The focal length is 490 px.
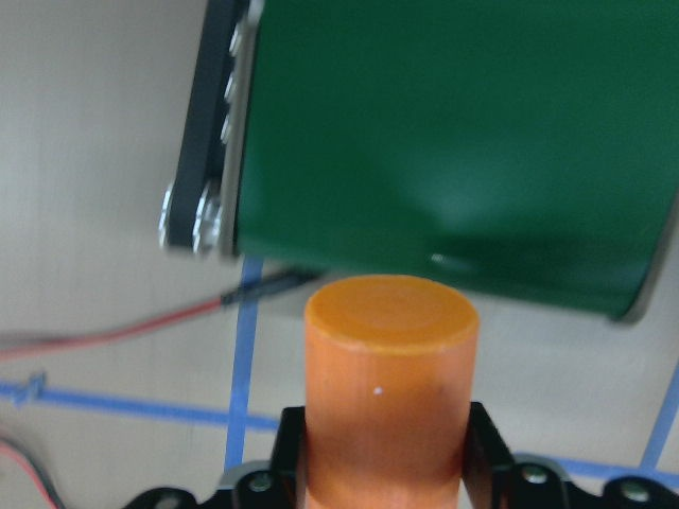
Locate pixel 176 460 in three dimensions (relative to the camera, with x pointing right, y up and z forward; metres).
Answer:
(-0.098, -0.121, 0.290)

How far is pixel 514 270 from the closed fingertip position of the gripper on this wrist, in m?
0.076

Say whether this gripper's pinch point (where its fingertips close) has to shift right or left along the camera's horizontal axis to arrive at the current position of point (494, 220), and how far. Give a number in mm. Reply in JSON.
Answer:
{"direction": "right", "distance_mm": 42}

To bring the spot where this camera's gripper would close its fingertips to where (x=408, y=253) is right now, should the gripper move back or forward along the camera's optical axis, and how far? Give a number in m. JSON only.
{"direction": "forward", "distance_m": 0.020}

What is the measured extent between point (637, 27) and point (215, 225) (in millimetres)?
160

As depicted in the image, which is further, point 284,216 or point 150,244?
point 150,244

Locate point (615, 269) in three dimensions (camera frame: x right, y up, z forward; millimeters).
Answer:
(100, -5, 180)

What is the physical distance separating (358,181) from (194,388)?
0.170 meters

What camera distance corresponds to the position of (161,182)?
249mm

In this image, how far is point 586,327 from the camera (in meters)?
0.266

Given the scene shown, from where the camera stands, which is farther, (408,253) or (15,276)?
(15,276)

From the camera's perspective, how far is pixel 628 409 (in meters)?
0.279

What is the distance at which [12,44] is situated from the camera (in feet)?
0.767

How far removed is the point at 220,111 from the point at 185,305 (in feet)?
0.384

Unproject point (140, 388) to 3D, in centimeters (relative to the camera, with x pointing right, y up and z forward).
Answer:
(-11.4, -7.5, 27.9)

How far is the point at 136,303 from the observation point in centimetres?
26.6

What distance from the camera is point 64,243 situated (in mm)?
258

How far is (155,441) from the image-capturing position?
287mm

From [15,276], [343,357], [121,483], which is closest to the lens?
[343,357]

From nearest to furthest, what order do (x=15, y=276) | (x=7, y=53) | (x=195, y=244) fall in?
(x=195, y=244), (x=7, y=53), (x=15, y=276)

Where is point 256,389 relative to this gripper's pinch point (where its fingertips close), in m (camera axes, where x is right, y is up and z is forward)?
(-0.061, -0.018, 0.117)

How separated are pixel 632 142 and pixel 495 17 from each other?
0.210ft

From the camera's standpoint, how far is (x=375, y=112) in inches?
6.63

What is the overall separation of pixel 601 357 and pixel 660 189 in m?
0.130

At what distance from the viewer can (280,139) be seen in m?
0.172

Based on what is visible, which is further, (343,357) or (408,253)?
(408,253)

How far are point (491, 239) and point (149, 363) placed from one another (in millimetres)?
199
